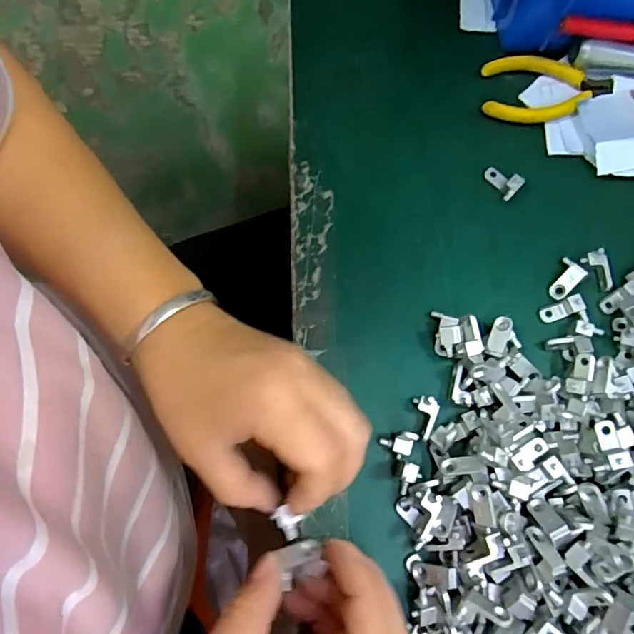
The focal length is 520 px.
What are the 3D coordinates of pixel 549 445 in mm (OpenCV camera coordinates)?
(122, 67, 275)

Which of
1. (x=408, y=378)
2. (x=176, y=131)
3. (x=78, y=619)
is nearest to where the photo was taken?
(x=78, y=619)

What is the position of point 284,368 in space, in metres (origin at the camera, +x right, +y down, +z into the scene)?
(-0.014, 0.022, 0.230)

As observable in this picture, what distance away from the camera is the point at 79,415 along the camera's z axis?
210mm

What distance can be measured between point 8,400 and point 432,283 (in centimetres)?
22.4

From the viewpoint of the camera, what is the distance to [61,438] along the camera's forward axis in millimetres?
197

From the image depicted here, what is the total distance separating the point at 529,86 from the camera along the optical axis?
13.61 inches

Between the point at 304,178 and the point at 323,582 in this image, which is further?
the point at 304,178

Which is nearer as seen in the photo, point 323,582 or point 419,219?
point 323,582

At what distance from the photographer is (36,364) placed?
0.192 meters

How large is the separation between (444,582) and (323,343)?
13.7 centimetres

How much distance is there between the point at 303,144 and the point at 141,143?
912 mm

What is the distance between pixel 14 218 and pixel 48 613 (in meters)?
0.165

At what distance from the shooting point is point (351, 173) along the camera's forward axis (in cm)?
32.9

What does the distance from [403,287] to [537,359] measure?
8.9 cm

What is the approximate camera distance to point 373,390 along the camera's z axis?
29.7cm

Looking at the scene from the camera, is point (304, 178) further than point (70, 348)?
Yes

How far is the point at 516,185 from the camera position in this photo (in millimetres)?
317

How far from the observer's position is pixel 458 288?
1.020ft

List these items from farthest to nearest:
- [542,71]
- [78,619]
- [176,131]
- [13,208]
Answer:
1. [176,131]
2. [542,71]
3. [13,208]
4. [78,619]

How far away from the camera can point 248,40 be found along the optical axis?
1240 mm

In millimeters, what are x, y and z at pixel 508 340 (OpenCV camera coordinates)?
(109, 14, 296)

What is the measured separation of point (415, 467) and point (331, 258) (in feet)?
0.422
